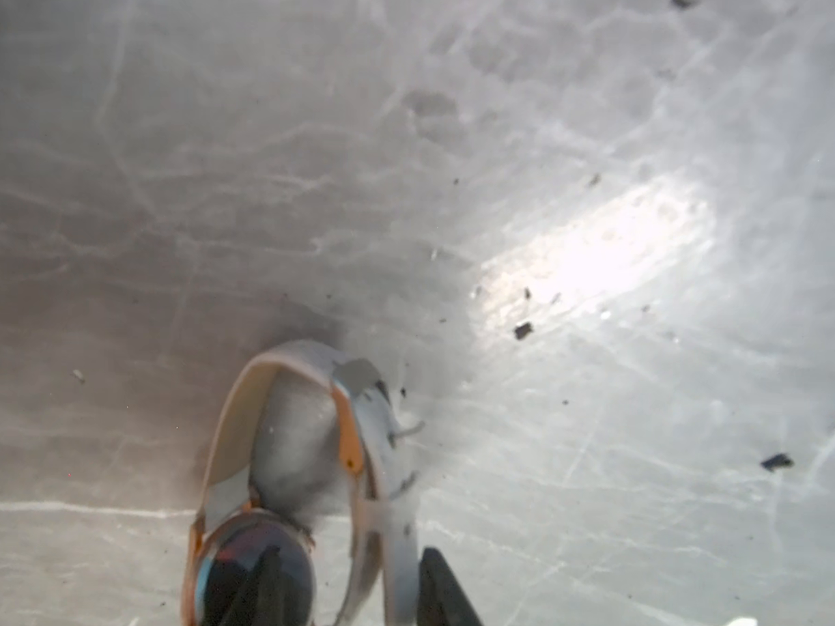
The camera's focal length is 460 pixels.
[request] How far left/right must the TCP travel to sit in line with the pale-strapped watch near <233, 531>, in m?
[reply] left by 0.025 metres
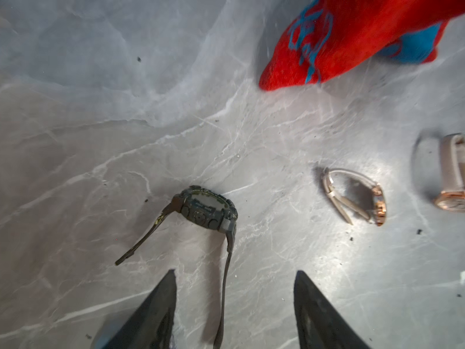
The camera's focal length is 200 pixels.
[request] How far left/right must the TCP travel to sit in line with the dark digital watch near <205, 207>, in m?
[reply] left by 0.028 metres
